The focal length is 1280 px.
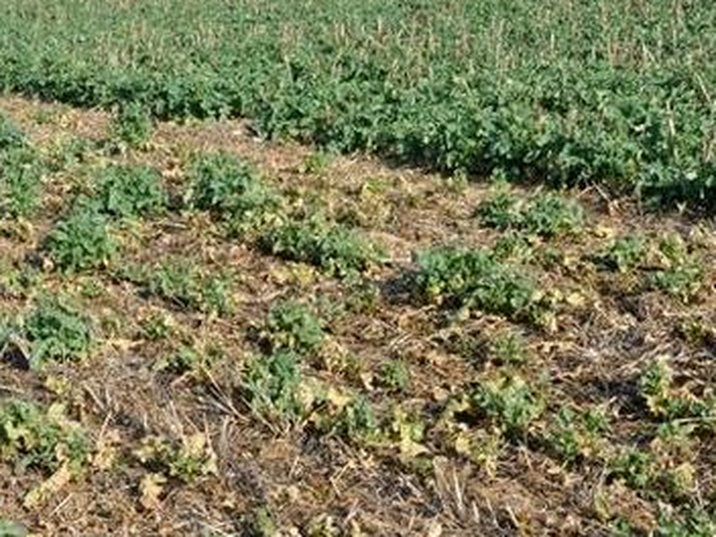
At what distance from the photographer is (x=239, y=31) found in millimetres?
19470

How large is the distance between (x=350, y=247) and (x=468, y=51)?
832 centimetres

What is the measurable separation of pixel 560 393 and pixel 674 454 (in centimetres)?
81

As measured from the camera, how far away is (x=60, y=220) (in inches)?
372

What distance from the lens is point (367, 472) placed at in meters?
5.72

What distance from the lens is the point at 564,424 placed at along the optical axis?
5.80 meters

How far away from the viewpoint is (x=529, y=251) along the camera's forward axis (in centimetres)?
804

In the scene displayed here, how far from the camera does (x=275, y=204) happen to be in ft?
31.0

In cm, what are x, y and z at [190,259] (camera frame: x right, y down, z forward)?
(-113, -6, 863)

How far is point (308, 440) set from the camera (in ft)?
19.9

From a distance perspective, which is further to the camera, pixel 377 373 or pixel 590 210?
pixel 590 210

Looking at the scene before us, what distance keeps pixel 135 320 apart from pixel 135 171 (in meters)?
2.76

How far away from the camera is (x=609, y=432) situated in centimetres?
588

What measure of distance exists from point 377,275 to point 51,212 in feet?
10.8

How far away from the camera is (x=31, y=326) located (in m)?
7.28

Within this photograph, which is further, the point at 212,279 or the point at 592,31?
the point at 592,31

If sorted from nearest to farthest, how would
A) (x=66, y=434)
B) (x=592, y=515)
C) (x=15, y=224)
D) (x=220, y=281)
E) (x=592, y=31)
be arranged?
(x=592, y=515)
(x=66, y=434)
(x=220, y=281)
(x=15, y=224)
(x=592, y=31)

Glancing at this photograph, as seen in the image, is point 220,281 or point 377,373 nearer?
point 377,373

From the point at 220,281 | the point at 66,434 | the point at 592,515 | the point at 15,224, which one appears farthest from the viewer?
the point at 15,224

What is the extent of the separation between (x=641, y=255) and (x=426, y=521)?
3062mm

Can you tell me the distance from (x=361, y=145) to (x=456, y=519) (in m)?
6.50

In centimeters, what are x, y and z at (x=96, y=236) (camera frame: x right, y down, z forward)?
(-177, -21, 869)

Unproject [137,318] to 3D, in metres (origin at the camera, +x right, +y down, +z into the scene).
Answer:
(-1.32, 0.30, 7.70)
